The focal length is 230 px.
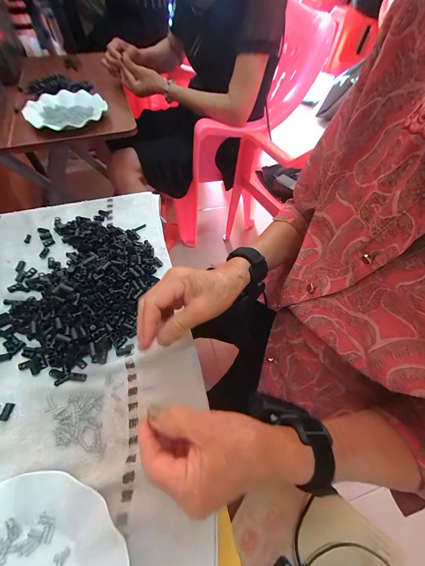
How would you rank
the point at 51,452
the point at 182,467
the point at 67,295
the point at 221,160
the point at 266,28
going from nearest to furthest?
1. the point at 182,467
2. the point at 51,452
3. the point at 67,295
4. the point at 266,28
5. the point at 221,160

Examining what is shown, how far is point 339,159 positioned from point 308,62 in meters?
0.65

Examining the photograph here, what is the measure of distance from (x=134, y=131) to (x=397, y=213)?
2.005 feet

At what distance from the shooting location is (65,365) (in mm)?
296

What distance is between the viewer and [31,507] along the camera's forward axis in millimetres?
224

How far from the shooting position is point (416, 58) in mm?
177

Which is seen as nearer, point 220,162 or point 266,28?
point 266,28

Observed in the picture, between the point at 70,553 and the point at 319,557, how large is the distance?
1.428ft

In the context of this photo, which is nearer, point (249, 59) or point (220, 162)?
point (249, 59)

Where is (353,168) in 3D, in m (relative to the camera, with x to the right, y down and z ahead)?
(0.148, -0.121, 0.244)

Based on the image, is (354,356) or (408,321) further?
(354,356)

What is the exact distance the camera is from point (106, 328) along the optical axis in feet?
1.02

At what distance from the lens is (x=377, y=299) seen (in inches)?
9.44

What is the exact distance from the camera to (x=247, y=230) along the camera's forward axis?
3.681ft

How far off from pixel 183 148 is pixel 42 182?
1.491 feet

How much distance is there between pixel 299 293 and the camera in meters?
0.31

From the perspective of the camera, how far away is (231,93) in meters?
0.61

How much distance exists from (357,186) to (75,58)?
103.1 cm

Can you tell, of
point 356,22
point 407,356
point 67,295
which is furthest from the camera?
point 356,22

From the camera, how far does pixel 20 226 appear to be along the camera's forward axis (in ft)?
1.39

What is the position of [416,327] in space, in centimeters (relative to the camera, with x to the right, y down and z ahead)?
(18.2, 4.0, 20.6)

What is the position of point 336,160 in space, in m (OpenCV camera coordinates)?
(0.135, -0.133, 0.251)

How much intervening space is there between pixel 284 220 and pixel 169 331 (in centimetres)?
23.9
